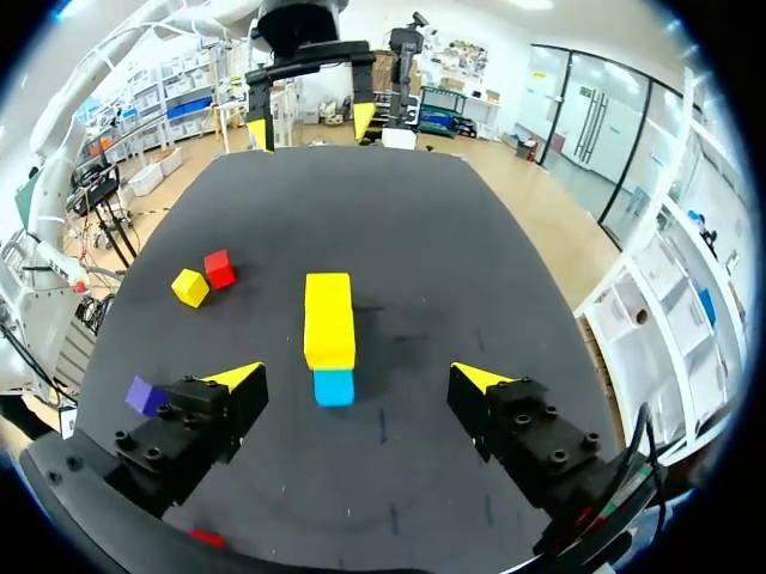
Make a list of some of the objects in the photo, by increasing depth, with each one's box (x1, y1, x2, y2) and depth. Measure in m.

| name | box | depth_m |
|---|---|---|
| yellow rectangular block | [304, 307, 355, 370] | 0.145 |
| yellow cube | [304, 274, 355, 370] | 0.145 |
| yellow rectangular block | [305, 273, 352, 316] | 0.168 |
| blue cube | [314, 370, 354, 408] | 0.182 |
| yellow cube | [171, 269, 209, 309] | 0.231 |
| red cube | [205, 250, 236, 289] | 0.257 |
| white storage bin | [159, 147, 183, 177] | 2.068 |
| white storage bin | [170, 123, 187, 139] | 2.868 |
| cardboard box | [440, 78, 464, 92] | 3.134 |

